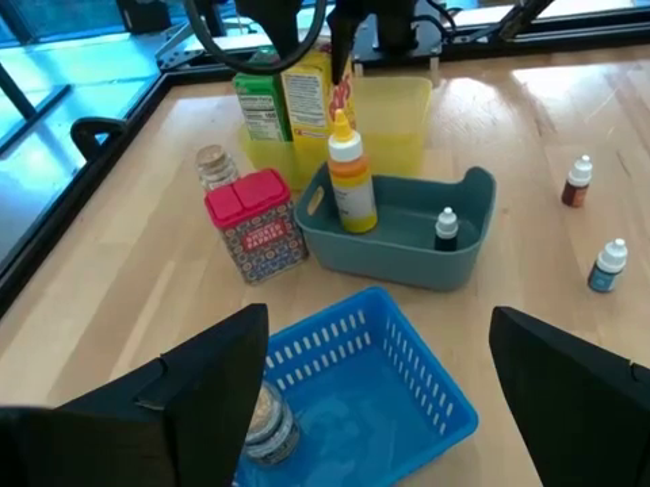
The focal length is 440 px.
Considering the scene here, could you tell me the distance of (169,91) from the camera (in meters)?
0.703

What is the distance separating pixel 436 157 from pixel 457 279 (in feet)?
0.607

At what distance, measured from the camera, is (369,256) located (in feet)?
1.136

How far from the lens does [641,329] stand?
304mm

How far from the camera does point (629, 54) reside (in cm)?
55.0

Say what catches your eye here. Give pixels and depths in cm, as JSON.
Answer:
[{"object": "red tin", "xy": [259, 223], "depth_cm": 35.4}, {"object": "blue basket", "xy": [374, 353], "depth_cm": 32.4}, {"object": "orange-capped bottle", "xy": [350, 183], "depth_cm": 37.2}]

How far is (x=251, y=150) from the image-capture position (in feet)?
1.489

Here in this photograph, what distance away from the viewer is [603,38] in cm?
56.5

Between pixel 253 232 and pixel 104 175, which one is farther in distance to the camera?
pixel 104 175

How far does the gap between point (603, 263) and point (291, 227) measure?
24.1 centimetres

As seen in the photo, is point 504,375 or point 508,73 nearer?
point 504,375

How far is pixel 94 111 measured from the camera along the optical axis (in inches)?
104.56

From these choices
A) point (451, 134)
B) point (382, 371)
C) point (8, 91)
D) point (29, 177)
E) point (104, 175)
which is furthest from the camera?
point (8, 91)

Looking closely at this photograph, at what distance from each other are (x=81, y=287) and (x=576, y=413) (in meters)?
0.459

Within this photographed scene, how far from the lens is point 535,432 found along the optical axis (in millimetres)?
84

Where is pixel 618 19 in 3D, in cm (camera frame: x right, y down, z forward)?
(40.3, -30.8, 58.8)

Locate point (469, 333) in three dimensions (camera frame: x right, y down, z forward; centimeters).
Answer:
(10.9, 6.8, 32.7)

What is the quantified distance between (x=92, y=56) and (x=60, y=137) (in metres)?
1.070
